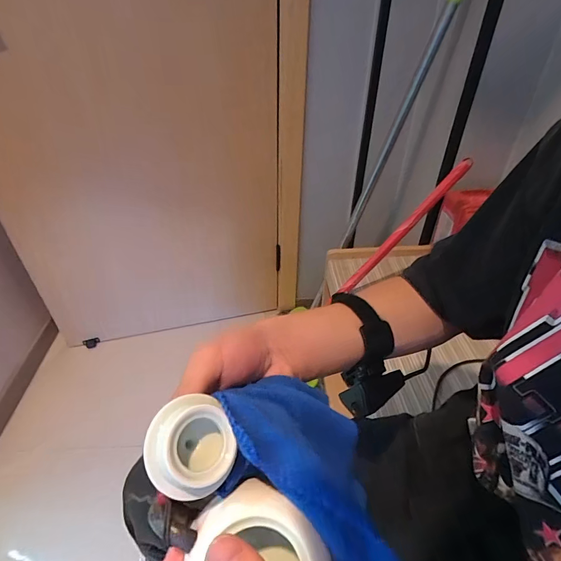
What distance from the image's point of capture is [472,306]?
1.105 ft

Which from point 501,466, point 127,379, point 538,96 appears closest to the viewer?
point 501,466

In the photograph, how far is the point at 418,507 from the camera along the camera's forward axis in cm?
34.7

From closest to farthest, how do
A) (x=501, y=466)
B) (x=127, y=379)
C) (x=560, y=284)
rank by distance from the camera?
1. (x=560, y=284)
2. (x=501, y=466)
3. (x=127, y=379)

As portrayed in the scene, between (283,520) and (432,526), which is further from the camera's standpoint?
(432,526)

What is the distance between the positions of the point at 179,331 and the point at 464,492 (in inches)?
40.40

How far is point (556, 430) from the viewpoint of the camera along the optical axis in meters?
0.24

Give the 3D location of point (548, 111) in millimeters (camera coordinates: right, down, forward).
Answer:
(594, -375, 806)

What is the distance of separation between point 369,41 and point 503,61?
527mm

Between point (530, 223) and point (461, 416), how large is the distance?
0.26 metres

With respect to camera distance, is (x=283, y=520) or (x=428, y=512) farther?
(x=428, y=512)

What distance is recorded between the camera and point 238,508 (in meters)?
0.20

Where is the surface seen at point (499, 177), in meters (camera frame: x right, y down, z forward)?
(0.531, -0.248, 0.880)

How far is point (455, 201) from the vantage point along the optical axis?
2.662 ft

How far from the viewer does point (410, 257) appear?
930 mm

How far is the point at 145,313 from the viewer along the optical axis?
3.854ft

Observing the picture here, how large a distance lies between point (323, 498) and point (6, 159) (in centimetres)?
87.5

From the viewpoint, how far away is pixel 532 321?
24.7cm

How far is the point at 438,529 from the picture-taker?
336 millimetres

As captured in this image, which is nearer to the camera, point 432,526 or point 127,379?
point 432,526

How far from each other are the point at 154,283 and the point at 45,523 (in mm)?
669

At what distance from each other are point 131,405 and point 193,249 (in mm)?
530

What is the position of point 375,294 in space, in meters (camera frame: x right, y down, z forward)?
(0.098, 0.014, 0.377)
